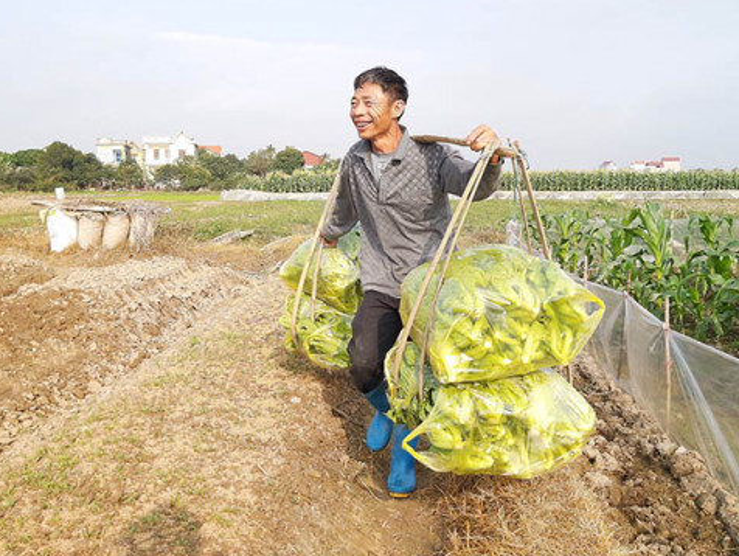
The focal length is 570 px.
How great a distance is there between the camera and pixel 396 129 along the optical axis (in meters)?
2.98

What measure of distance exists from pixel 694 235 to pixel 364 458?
705 cm

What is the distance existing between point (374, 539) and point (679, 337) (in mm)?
2035

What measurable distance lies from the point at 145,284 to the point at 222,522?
5.70m

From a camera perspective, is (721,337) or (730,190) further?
(730,190)

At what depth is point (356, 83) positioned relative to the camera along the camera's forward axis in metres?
2.86

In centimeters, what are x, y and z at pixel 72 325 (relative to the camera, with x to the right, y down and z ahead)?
(-301, 47, 592)

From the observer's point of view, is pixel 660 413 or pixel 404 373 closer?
pixel 404 373

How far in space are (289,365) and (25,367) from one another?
2498mm

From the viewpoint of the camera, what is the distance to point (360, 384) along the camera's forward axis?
9.94 ft

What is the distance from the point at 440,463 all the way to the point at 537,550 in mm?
554

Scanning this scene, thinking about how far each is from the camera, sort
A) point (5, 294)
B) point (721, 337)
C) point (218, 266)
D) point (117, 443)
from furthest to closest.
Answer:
point (218, 266), point (5, 294), point (721, 337), point (117, 443)

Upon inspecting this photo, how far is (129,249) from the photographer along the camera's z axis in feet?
35.2

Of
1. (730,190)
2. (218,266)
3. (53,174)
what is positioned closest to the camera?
(218,266)

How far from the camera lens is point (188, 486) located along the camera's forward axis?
8.88 feet

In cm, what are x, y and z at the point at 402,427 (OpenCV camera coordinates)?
(17, 74, 289)

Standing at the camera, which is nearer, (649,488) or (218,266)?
(649,488)

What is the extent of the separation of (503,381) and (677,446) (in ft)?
5.61

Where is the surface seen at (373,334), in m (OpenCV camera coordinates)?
(0.02, 0.29, 2.93)

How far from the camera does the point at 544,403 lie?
2.31 meters

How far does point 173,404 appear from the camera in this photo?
141 inches

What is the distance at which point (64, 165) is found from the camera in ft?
165

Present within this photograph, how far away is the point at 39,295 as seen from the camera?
6420mm
